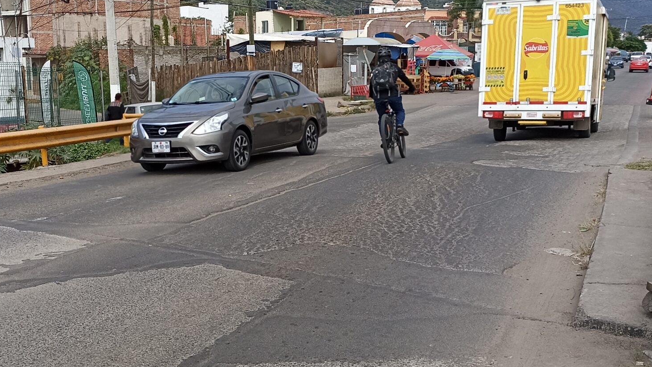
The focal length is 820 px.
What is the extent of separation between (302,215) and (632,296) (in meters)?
4.01

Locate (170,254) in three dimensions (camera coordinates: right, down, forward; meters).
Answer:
(-1.47, 0.67, 7.59)

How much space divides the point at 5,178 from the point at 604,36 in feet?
42.9

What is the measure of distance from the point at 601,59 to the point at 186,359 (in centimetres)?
1569

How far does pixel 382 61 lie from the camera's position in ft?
46.4

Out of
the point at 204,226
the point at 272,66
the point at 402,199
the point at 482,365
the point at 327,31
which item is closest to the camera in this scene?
the point at 482,365

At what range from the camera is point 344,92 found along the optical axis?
136ft

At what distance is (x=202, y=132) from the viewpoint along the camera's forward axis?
42.0 feet

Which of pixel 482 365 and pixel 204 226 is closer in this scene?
pixel 482 365

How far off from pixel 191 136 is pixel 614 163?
7.16 meters

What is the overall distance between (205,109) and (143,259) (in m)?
6.19

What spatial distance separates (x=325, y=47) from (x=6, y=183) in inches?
1076

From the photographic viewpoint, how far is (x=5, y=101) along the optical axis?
18294mm

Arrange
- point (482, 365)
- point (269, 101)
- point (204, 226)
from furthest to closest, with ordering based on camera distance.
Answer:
point (269, 101)
point (204, 226)
point (482, 365)

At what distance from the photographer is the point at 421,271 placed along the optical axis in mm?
7177

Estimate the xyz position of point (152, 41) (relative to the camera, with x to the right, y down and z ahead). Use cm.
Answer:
(-806, -660, 3770)

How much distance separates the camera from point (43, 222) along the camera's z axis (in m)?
9.19

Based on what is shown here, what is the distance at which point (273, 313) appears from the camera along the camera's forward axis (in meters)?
5.94

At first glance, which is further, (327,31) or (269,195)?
(327,31)

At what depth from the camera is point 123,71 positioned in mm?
40136

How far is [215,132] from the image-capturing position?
12.8 meters

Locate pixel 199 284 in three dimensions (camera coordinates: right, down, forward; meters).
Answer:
(-1.03, 0.83, 6.63)

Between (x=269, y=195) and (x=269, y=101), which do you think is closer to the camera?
(x=269, y=195)
